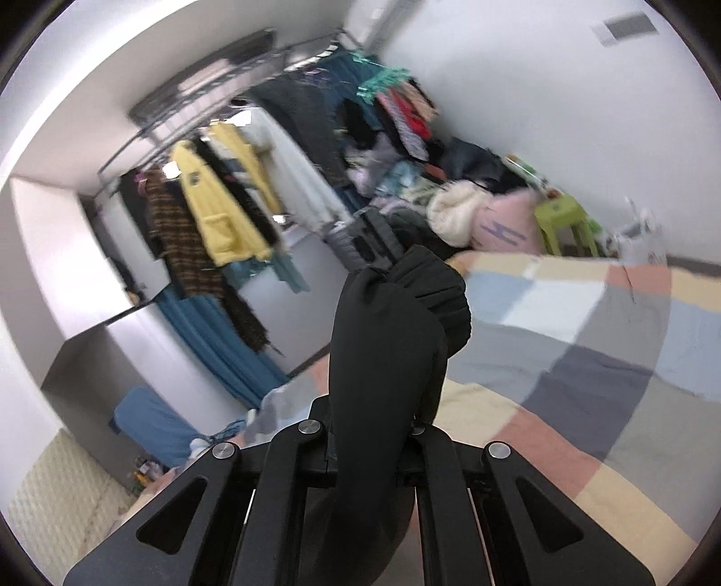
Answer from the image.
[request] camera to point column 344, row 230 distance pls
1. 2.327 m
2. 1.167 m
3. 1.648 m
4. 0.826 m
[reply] 3
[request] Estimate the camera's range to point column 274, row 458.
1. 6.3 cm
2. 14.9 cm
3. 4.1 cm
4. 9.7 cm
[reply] 1
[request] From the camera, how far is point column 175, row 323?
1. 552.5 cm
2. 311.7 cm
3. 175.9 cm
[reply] 3
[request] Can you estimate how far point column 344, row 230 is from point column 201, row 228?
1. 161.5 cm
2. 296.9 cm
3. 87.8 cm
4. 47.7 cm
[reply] 3
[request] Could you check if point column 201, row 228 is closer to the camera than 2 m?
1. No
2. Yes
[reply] 2
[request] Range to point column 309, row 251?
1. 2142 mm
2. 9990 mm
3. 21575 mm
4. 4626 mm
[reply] 1
